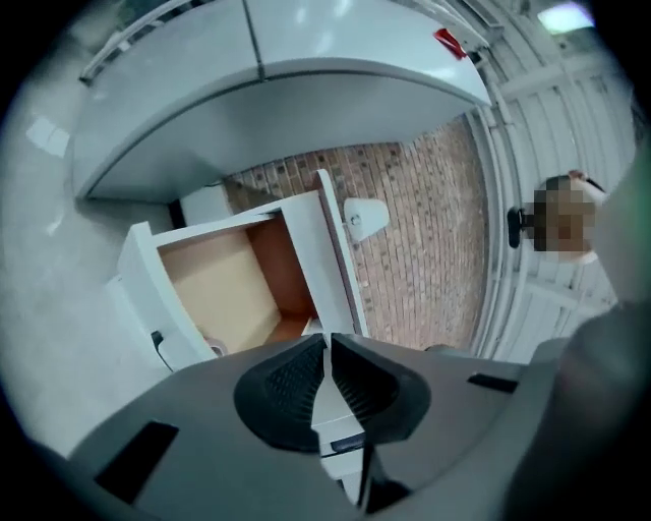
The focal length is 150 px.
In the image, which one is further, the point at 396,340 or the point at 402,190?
the point at 396,340

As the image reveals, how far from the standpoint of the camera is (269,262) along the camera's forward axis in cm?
36.7

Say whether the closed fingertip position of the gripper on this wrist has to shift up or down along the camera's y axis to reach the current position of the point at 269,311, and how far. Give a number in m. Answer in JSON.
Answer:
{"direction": "down", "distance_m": 0.093}

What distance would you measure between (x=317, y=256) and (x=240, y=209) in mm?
647

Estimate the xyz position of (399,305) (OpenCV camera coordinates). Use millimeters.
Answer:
(528, 363, 1045)

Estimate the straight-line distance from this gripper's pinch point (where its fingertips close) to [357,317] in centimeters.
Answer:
20.8

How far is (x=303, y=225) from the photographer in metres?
0.291

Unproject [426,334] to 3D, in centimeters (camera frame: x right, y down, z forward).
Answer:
(91.8, 72.1, 119.1)

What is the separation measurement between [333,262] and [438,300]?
51.48 inches

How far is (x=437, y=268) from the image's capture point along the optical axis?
41.58 inches

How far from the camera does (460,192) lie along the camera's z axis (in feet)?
3.202

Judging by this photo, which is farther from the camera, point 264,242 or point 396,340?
point 396,340

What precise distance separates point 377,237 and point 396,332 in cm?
78.6

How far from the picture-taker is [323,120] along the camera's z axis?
1.418 ft

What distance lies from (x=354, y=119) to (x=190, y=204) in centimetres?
87.8

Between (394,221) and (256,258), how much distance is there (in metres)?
0.833

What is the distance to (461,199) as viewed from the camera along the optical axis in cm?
98.9

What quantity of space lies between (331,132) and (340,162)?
9.81 inches

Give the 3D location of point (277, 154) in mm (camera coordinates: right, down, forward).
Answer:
(-228, -464, 601)

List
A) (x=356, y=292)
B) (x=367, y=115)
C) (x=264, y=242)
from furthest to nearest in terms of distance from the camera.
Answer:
(x=367, y=115)
(x=264, y=242)
(x=356, y=292)

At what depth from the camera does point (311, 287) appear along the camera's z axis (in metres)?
0.319

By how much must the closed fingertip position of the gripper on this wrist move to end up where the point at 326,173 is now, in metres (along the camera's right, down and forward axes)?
(-0.011, -0.188, 0.120)

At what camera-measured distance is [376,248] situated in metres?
0.918

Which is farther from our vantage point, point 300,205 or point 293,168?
point 293,168

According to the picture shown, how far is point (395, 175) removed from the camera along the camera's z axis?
84.9 cm

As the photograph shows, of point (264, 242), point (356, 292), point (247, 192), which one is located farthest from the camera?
point (247, 192)

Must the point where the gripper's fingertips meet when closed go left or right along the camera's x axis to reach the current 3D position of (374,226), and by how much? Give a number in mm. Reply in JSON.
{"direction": "right", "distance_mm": 210}
